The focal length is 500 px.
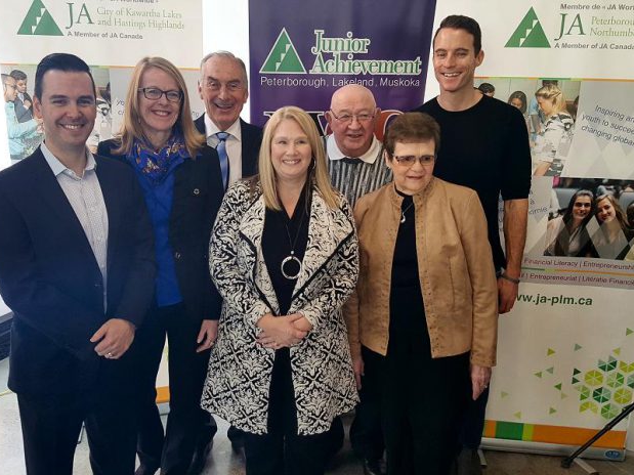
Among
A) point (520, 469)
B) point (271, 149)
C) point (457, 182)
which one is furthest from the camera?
point (520, 469)

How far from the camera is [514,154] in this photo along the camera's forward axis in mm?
2148

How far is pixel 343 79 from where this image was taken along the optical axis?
8.23ft

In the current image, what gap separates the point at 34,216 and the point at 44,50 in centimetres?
132

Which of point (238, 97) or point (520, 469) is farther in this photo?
point (520, 469)

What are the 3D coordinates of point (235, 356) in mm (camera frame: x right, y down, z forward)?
(-306, 445, 1857)

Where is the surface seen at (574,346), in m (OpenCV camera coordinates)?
(1.35, 0.57, 2.63)

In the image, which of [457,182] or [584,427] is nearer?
[457,182]

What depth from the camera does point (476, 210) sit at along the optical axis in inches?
70.8

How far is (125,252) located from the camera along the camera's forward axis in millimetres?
1800

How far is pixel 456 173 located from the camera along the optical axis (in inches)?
83.9

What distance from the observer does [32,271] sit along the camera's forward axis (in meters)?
1.60

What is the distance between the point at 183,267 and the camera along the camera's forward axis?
1929 mm

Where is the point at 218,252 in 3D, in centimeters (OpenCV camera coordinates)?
(-36, 5, 181)

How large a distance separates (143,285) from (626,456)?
2.72 metres

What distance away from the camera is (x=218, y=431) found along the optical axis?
2.87 metres

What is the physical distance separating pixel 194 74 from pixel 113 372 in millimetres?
1512

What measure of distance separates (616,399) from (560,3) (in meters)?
2.03

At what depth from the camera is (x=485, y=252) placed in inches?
71.6

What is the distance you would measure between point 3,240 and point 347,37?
1751 mm

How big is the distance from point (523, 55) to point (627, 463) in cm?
221

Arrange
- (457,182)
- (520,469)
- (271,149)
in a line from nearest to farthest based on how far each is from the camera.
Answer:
1. (271,149)
2. (457,182)
3. (520,469)

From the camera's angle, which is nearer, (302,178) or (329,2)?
(302,178)
